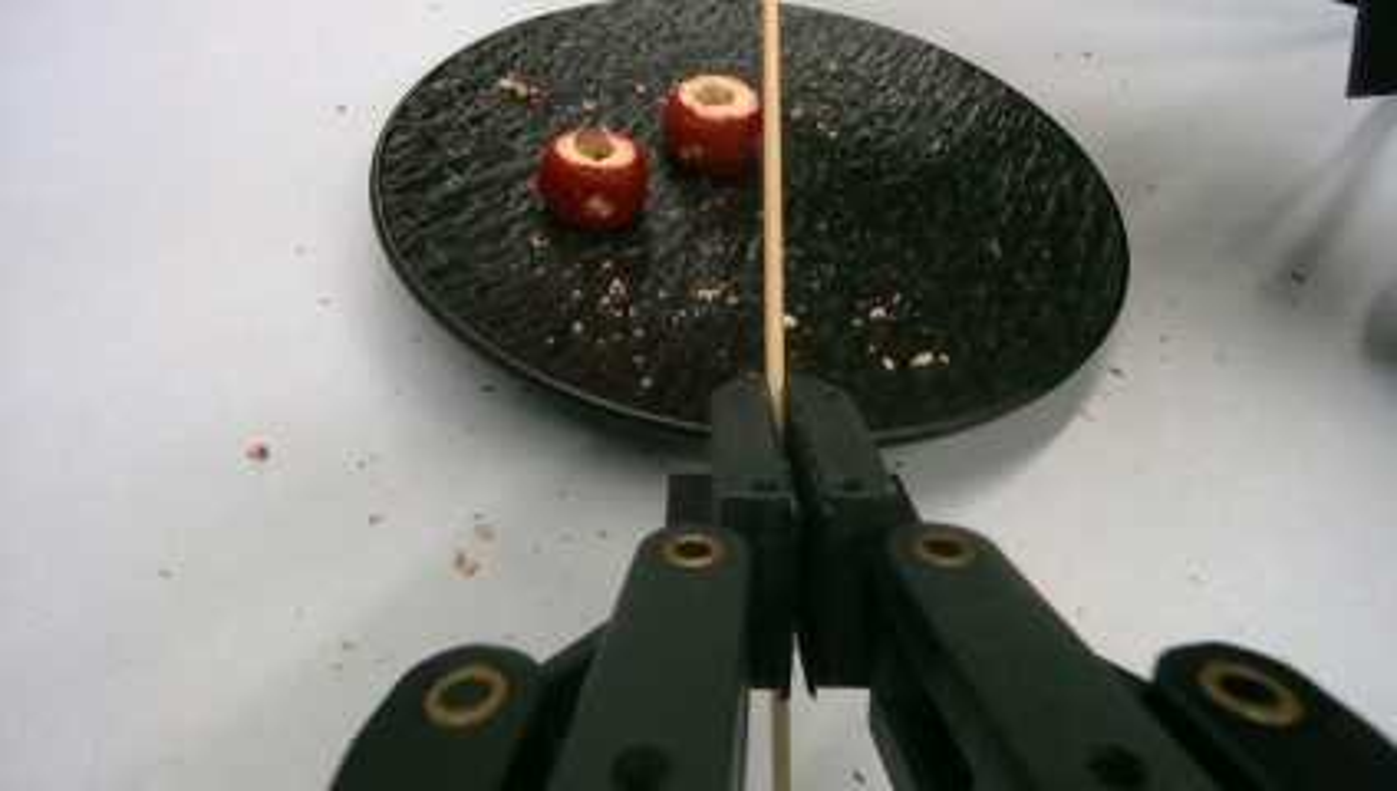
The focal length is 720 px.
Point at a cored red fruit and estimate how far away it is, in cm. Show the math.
Pixel: (594, 173)
Endpoints: (535, 179), (647, 179)
Size in pixels = 647 - 535 = 112 px
Real size: about 3.0 cm
Distance = focal length * real size / size in pixels = 720 * 3.0 / 112 = 19.3 cm
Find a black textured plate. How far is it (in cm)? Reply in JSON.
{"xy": [957, 271], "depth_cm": 19.6}
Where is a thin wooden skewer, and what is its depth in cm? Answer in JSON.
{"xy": [779, 380], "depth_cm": 10.1}
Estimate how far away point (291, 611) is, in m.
0.133
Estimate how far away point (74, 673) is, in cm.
12.4
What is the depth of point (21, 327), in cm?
17.1
